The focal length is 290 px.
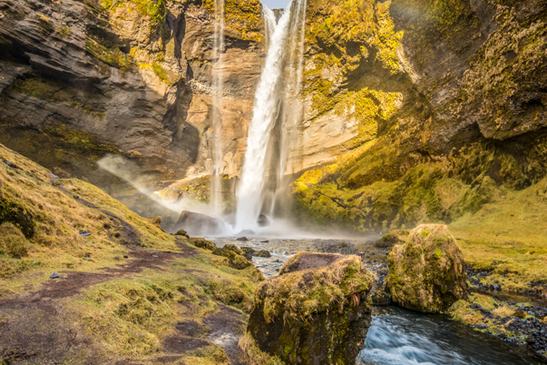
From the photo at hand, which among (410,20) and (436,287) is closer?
(436,287)

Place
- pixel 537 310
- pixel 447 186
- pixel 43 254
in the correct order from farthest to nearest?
pixel 447 186
pixel 537 310
pixel 43 254

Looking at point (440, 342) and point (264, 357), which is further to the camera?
point (440, 342)

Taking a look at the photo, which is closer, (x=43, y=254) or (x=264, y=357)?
(x=264, y=357)

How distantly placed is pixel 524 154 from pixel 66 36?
152ft

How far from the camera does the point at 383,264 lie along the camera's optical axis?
16672 mm

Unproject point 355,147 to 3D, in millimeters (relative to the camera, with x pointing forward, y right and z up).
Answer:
(39468, 10978, 4747)

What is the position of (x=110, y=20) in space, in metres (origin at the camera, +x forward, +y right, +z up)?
(37.86, -21.60, 21.38)

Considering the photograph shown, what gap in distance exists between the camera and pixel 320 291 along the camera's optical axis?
16.4 feet

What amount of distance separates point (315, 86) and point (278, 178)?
15083 millimetres

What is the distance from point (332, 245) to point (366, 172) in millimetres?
14306

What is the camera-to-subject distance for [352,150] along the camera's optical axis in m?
39.7

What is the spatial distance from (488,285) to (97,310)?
13.7 m

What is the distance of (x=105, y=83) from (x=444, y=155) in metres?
40.3

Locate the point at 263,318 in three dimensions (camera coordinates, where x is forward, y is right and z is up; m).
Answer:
(5.31, -0.19, -2.47)

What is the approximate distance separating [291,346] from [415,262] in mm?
7055

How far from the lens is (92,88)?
119ft

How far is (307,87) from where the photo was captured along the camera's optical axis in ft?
148

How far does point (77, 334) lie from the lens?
4.38 m

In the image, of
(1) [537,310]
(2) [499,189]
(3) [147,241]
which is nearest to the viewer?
(1) [537,310]

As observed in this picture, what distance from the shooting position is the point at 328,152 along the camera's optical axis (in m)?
41.7

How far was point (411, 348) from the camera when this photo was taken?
24.7ft

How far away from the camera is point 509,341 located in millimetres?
7774
